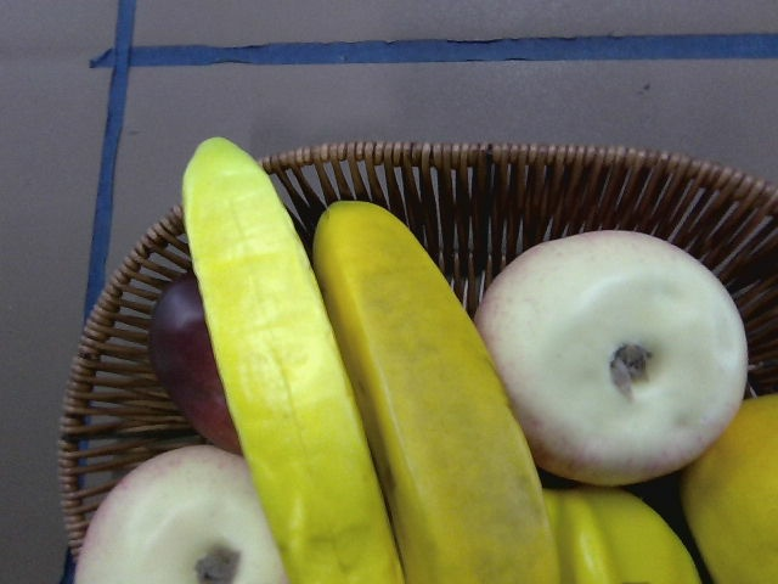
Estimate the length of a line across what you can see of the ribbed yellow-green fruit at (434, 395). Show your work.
Real size ≈ 3.9 cm
Edges: (364, 416), (497, 377)
Size in the image = √((497 - 364)² + (416 - 377)²) = 139 px
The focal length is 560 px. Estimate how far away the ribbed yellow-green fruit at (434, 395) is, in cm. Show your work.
Distance from the camera = focal length · real size / size in the image = 560 · 3.9 / 139 = 15.7 cm
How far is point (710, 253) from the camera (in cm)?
19.8
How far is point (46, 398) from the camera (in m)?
0.28
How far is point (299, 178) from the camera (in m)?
0.21
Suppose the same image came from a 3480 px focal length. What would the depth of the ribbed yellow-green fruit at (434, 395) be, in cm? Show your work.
Distance from the camera = focal length · real size / size in the image = 3480 · 3.9 / 139 = 97.6 cm
